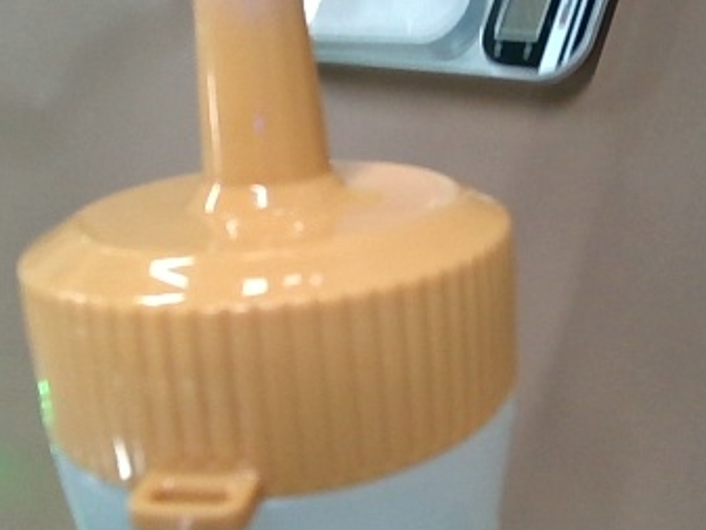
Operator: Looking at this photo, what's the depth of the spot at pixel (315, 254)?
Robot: Roughly 79 mm
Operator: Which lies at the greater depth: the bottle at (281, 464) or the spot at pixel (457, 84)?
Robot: The spot at pixel (457, 84)
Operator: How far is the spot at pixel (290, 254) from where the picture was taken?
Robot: Roughly 79 mm
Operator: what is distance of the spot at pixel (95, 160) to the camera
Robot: Roughly 549 mm
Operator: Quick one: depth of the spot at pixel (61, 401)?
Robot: Roughly 79 mm
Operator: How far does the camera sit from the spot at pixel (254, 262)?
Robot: Roughly 77 mm
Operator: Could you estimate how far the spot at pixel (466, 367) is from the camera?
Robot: Roughly 245 mm
